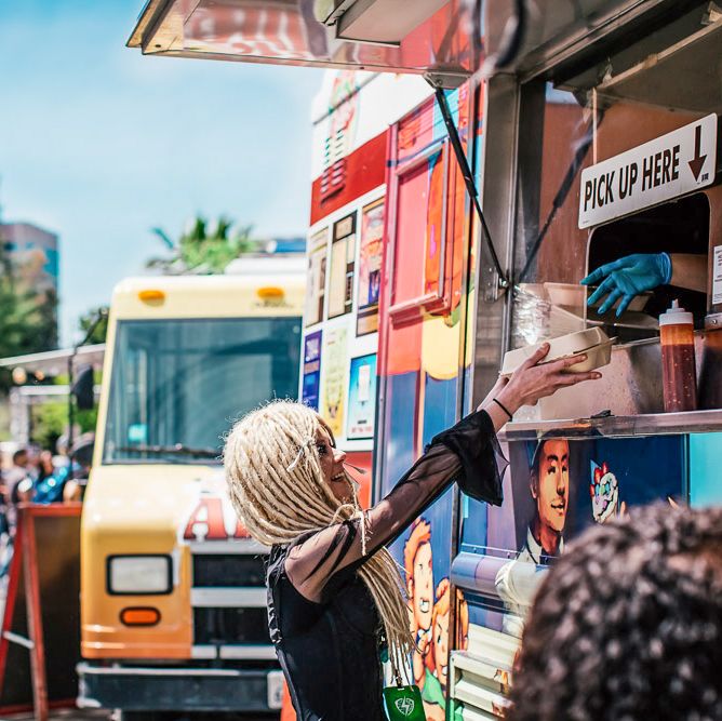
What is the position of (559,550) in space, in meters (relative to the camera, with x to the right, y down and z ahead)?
(0.52, 0.50, 3.27)

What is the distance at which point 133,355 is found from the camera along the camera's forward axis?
26.5 ft

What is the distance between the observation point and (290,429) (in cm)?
295

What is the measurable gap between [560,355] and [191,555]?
179 inches

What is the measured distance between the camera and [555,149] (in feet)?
12.2

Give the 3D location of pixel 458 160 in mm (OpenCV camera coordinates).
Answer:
(293, -599, 3750)

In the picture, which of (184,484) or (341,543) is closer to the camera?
(341,543)

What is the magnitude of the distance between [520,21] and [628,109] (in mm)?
404

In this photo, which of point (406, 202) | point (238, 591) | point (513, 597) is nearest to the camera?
point (513, 597)

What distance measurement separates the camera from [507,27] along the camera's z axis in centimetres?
341

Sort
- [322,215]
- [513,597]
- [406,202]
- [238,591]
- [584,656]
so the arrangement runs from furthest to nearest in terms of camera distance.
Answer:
[238,591] → [322,215] → [406,202] → [513,597] → [584,656]

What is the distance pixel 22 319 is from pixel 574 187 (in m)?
58.7

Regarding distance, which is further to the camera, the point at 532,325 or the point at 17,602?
the point at 17,602

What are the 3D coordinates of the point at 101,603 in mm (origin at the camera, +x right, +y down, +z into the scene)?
(-1513, 1415, 7289)

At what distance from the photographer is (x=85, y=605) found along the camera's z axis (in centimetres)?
734

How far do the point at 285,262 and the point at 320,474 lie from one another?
616cm

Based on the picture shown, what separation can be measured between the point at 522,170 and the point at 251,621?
4.26 m

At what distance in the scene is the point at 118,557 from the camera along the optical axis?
23.9ft

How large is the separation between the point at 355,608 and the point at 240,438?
1.57 ft

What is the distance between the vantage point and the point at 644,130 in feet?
11.1

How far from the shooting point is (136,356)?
26.5 feet

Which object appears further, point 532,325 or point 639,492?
point 532,325

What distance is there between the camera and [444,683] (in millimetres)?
3750
